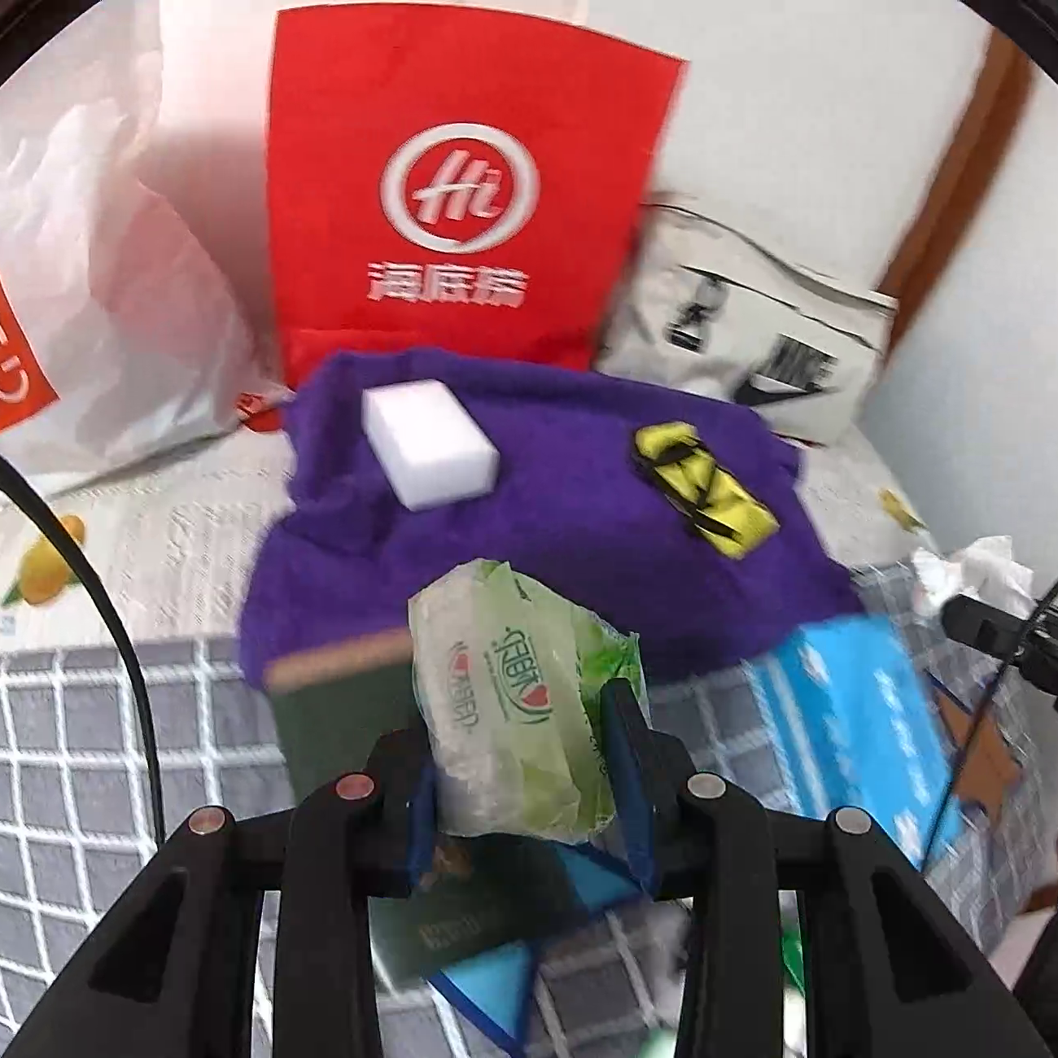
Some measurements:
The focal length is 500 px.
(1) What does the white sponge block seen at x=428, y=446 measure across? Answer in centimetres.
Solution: My estimate is 5.7 cm.
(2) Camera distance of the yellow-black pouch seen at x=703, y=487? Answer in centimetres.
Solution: Looks like 32.5 cm.
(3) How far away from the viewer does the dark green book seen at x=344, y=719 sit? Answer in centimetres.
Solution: Around 15.4 cm.
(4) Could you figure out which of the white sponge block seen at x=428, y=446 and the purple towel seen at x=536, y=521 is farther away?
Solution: I'd go with the purple towel.
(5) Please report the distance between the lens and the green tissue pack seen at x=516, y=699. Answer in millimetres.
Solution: Maybe 107 mm.
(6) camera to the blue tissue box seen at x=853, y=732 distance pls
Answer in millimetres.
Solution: 204 mm or so.
